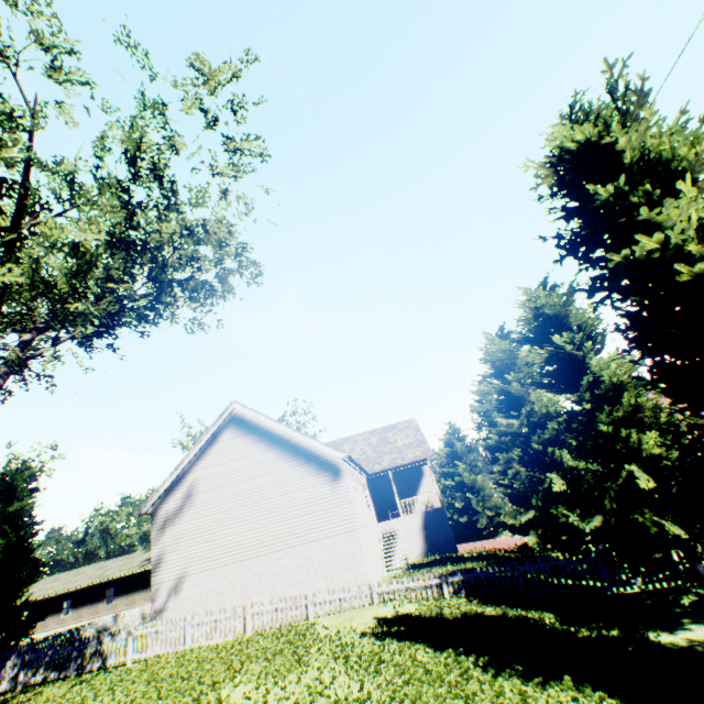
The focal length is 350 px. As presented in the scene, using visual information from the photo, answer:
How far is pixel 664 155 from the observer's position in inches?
275

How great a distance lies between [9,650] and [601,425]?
30.8 m

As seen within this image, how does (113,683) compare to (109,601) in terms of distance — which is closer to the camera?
(113,683)

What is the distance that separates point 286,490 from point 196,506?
4.77 meters

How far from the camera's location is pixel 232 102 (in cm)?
1422

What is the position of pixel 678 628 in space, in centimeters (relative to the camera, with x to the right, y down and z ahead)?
(799, 678, 862)

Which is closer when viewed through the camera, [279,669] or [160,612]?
[279,669]

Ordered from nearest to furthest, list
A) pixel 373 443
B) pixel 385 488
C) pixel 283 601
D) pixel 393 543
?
pixel 283 601, pixel 393 543, pixel 385 488, pixel 373 443

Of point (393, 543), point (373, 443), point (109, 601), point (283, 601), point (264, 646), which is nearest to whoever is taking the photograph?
point (264, 646)

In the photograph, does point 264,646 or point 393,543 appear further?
point 393,543

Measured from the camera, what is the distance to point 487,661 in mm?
7605

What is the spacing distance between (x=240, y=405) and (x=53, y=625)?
136ft

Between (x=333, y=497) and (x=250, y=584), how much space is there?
208 inches

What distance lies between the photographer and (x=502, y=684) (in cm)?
657

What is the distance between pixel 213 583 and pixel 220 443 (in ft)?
21.2

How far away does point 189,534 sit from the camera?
17.5 meters

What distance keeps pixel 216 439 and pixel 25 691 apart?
1172 centimetres

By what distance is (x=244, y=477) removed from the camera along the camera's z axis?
716 inches

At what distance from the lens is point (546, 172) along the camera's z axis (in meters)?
8.84

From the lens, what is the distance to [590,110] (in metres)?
8.96

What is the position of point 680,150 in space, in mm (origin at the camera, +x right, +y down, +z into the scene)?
(6355, -3907, 6812)

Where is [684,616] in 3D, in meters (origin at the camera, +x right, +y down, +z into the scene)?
(8.66, 6.88, 9.16)

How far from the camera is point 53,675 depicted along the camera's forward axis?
48.9ft
